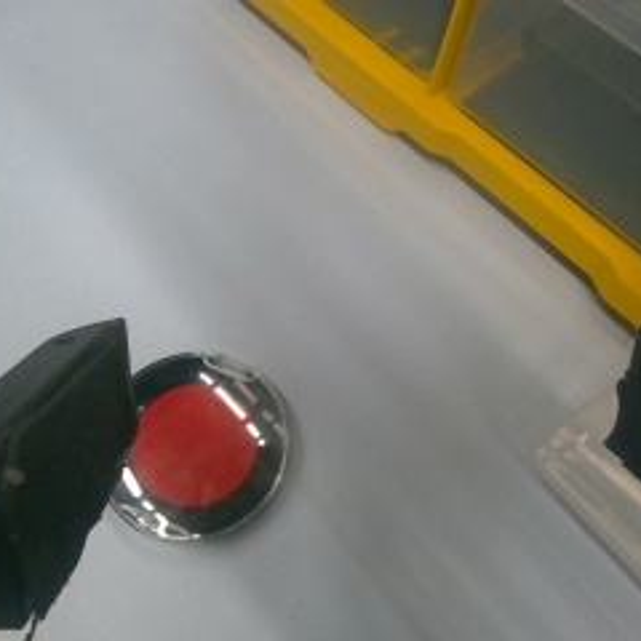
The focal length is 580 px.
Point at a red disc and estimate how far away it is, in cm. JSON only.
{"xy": [193, 450], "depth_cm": 18.5}
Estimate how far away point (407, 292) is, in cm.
22.8
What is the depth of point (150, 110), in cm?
25.9
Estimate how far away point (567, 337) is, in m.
0.225
